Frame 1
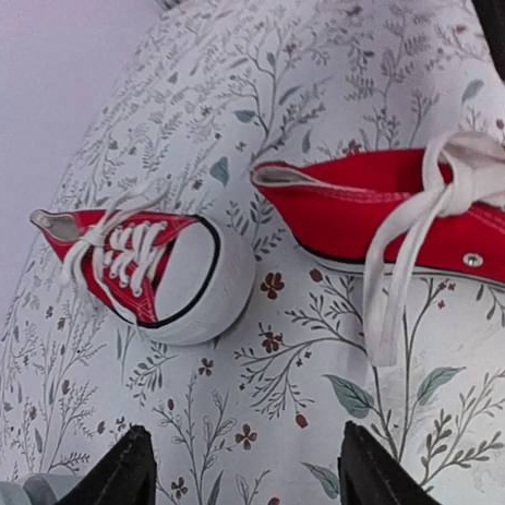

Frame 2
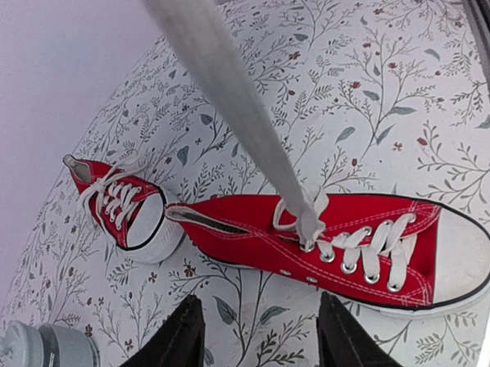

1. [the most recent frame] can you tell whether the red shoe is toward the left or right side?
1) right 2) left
2
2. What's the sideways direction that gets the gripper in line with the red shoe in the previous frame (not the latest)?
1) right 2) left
2
